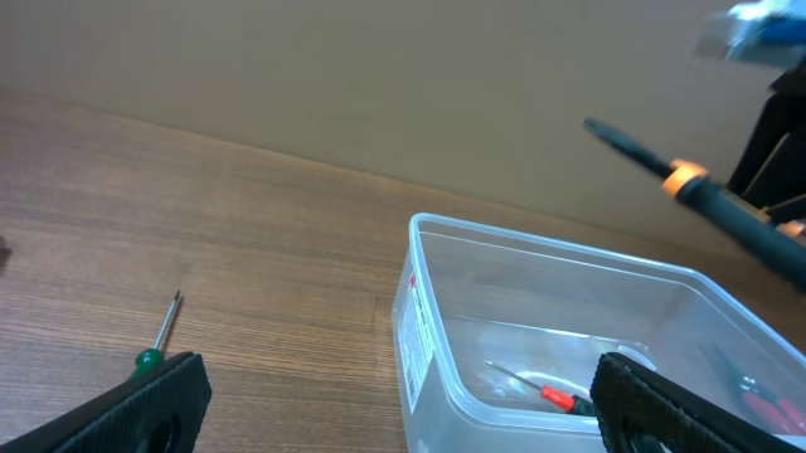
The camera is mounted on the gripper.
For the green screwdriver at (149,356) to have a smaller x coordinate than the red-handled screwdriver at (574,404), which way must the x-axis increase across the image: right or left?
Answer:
Right.
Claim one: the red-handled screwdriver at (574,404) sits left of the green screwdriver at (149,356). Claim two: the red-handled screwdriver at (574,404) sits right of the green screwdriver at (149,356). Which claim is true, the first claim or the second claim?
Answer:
The second claim.
